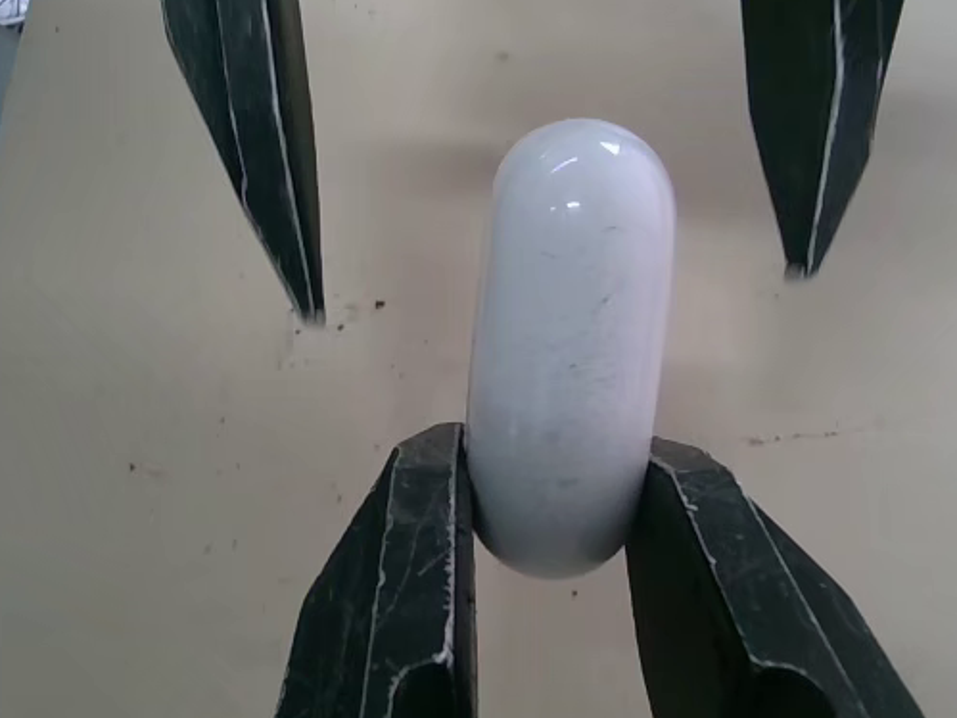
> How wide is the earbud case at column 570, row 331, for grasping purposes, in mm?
Roughly 21mm.
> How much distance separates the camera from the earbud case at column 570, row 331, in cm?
It's about 7.7cm away.
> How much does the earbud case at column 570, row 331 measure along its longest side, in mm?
Roughly 50mm at its longest.
